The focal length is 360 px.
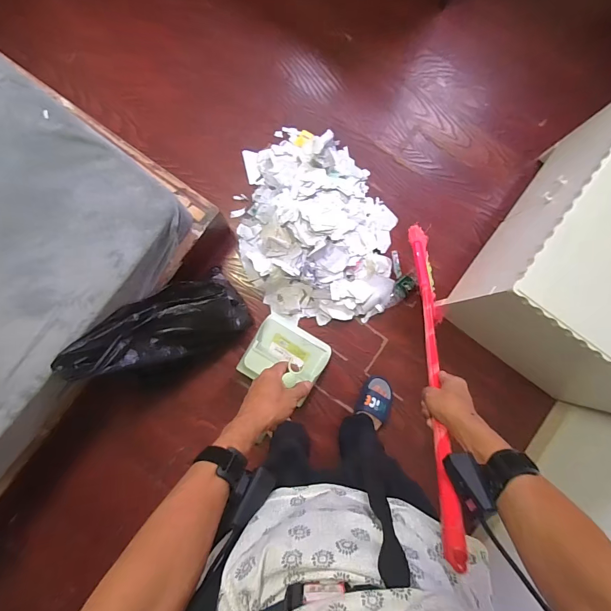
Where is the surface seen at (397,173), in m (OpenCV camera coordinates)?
(0.364, -0.520, 1.415)

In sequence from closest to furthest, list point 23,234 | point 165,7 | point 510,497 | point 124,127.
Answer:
point 510,497
point 23,234
point 124,127
point 165,7

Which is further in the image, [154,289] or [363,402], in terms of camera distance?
[363,402]

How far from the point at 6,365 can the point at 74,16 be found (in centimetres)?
147.2

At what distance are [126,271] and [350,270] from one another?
761 millimetres

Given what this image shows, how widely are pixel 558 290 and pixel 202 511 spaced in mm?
1452

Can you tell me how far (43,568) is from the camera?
1.36 m

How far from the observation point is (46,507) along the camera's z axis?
134.1cm

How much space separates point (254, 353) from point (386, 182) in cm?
84.3

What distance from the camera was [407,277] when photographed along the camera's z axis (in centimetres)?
136.4

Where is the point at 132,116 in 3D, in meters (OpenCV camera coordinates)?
(-0.710, -0.776, 1.468)

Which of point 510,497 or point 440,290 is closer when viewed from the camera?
point 510,497

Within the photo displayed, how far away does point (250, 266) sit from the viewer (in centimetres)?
131.8

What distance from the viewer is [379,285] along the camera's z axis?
136.6 cm

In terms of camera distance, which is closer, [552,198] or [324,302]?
[552,198]

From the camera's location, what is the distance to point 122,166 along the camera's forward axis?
0.94 m

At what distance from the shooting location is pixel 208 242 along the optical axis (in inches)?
52.77

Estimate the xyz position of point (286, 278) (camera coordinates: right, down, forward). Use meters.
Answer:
(-0.069, -0.101, 1.321)

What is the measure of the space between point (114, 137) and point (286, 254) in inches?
26.25

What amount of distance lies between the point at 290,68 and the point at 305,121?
8.50 inches

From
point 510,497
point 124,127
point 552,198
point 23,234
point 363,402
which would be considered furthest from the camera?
point 124,127

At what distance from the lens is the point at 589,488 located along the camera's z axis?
53.23 inches

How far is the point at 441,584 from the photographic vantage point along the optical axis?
0.34 m
